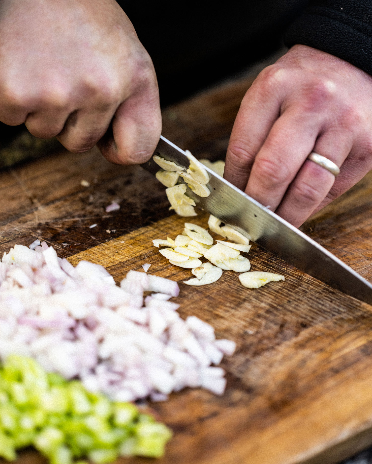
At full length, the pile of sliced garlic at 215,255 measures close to 0.080 m.
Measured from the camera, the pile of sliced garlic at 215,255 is 0.392 m away.
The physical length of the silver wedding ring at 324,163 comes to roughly 0.019 m.
